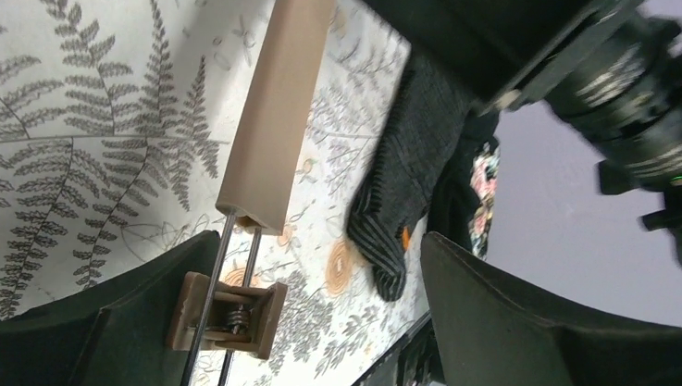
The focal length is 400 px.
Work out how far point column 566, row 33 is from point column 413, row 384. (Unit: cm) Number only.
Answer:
41.1
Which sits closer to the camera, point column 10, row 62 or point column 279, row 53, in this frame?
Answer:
point column 10, row 62
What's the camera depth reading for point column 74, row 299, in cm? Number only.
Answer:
8.2
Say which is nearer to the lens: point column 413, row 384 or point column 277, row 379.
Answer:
point column 277, row 379
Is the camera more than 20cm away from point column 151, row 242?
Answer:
No
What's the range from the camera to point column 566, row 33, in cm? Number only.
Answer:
15.4
